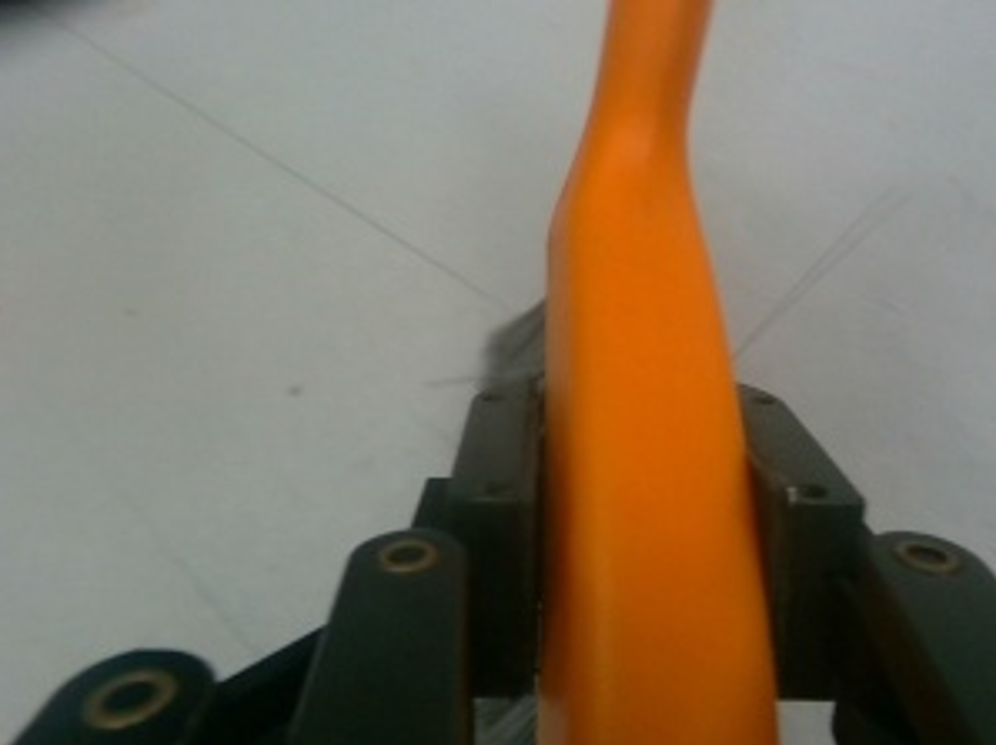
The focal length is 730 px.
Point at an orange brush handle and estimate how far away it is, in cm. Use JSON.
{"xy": [660, 663], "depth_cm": 7.2}
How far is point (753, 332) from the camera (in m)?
0.16
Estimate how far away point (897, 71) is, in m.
0.19
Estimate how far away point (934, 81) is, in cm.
18.3
